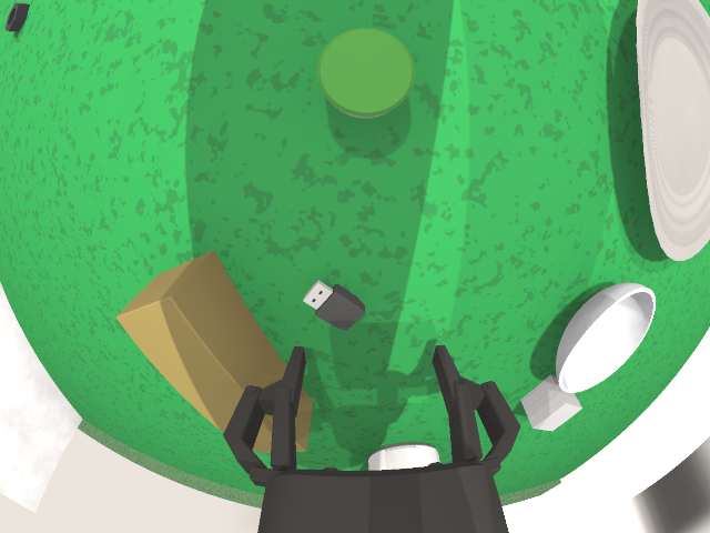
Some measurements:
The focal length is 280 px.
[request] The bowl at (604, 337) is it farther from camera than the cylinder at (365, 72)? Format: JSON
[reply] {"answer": true}
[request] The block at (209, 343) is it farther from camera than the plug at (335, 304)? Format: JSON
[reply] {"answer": false}
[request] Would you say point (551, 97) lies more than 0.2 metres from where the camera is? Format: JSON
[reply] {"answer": false}
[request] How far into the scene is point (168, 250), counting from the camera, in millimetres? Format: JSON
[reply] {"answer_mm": 134}
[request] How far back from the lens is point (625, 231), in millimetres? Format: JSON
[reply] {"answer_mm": 121}
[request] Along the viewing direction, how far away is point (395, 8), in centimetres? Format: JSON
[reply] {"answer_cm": 7.9}
